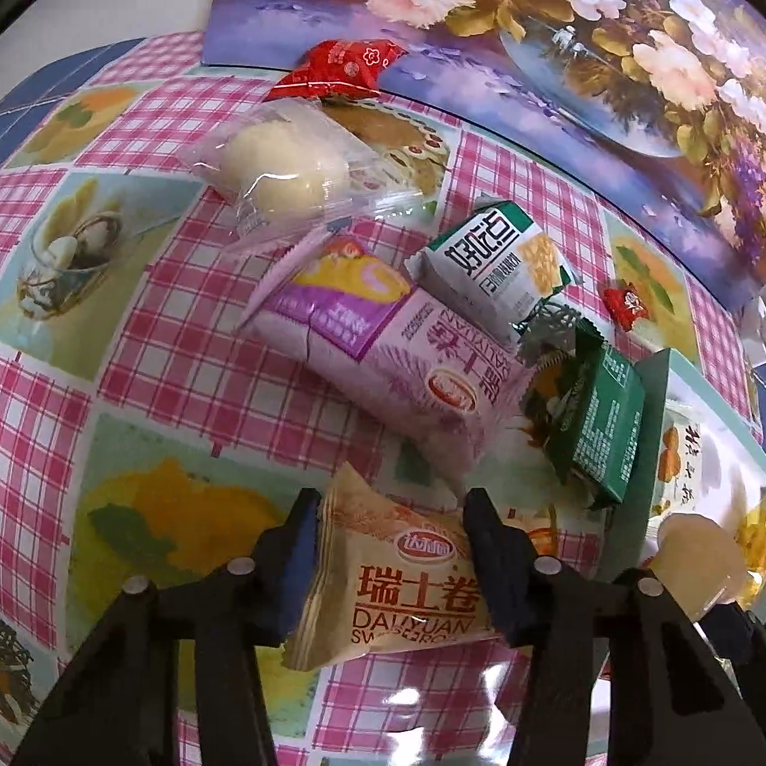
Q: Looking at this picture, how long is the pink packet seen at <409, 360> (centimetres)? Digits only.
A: 8.4
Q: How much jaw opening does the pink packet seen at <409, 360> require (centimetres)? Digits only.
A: 4.4
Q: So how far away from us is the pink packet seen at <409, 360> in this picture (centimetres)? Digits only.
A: 10.9
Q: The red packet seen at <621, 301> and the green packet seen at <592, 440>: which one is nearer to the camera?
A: green packet
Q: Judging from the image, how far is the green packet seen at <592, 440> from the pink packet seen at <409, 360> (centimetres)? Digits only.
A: 8.9
